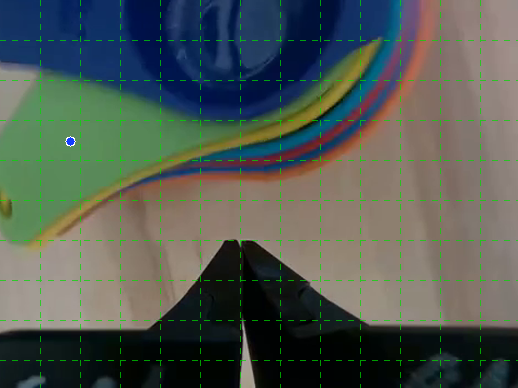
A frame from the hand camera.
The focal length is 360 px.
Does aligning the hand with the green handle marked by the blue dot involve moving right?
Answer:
nope
